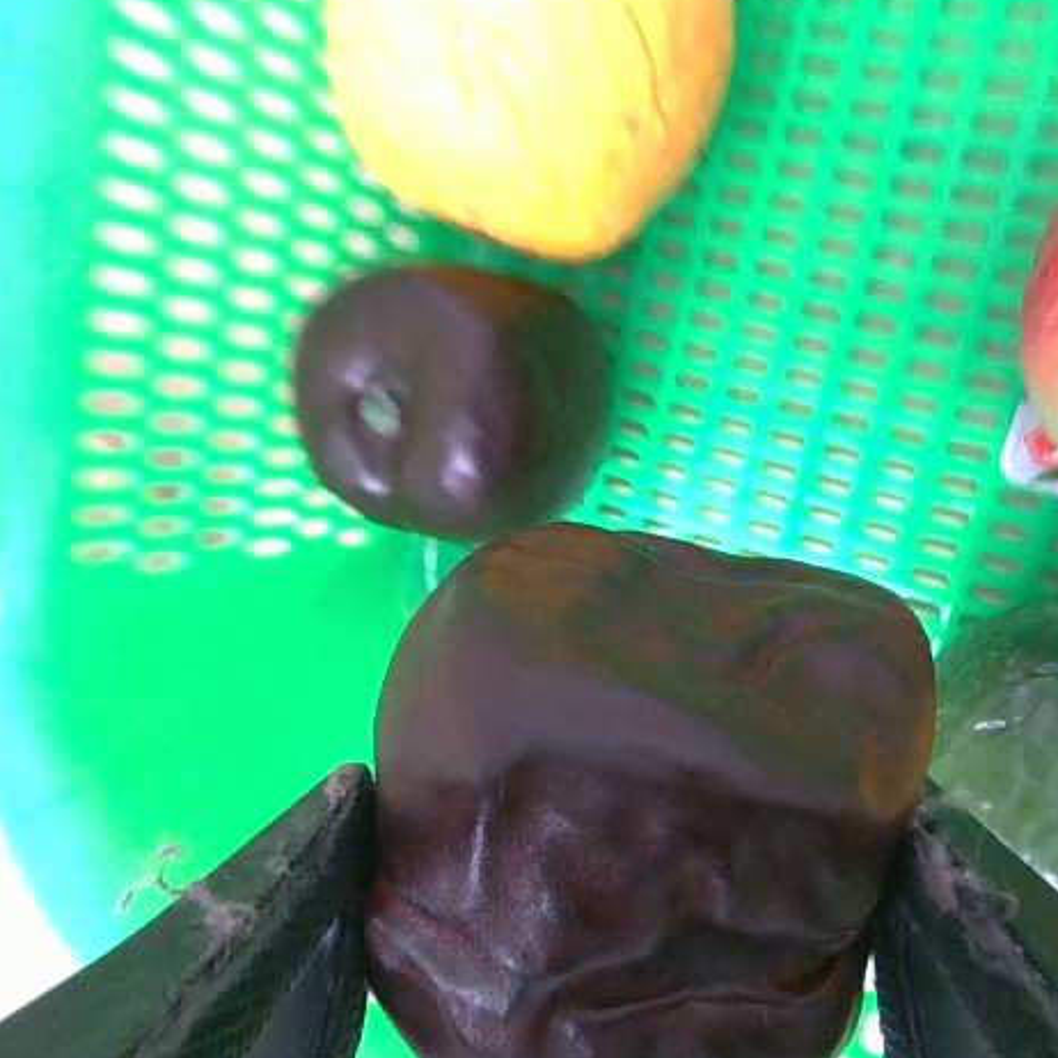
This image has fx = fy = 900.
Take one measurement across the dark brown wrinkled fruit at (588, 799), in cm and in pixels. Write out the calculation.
Physical span ≈ 4.7 cm
Edges: (379, 787), (907, 818)
Span in pixels = √((907 − 379)² + (818 − 787)²) = 529 px
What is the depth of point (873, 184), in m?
0.178
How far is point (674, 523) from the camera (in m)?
0.205
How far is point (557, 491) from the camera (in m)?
0.184
